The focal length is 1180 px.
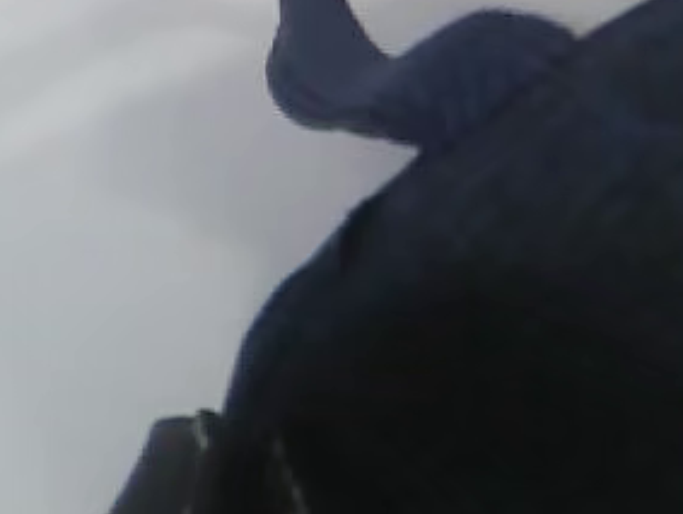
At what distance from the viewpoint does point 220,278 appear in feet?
1.027

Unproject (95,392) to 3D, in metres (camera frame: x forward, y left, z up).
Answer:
(0.291, 0.061, -0.034)

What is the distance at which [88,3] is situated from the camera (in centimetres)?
37.0

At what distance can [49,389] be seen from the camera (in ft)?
0.955

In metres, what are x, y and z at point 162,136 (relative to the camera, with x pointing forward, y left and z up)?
(0.339, 0.052, 0.035)

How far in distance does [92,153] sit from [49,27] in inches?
2.20

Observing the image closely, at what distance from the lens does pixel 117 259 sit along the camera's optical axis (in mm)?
313

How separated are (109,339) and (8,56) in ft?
0.359

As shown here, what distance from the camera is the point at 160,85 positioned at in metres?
0.350

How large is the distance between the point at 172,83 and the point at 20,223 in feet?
0.214

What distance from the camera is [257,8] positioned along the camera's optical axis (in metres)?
0.368

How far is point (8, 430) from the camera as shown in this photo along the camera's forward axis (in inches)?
11.22

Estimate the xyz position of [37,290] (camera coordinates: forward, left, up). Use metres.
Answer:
(0.307, 0.080, -0.009)

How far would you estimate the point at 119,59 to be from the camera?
356 millimetres

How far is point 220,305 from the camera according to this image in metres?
0.308
